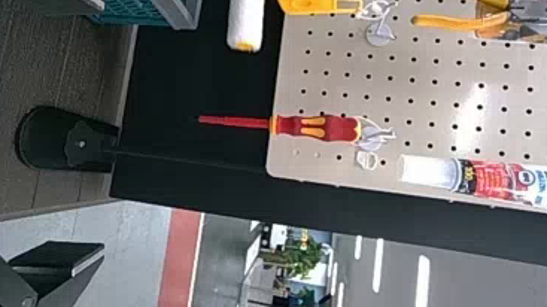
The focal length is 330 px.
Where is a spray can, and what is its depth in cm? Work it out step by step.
Pixel: (526, 184)
Opposite edges: (484, 196), (487, 161)
Span in pixels = √((487 - 484)² + (196 - 161)²) = 35 px
Physical span ≈ 3.6 cm
Distance = focal length × physical span / span in pixels = 330 × 3.6 / 35 = 33.9 cm
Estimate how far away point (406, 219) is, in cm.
44.8
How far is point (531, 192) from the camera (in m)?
0.318
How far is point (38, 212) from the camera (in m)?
0.406
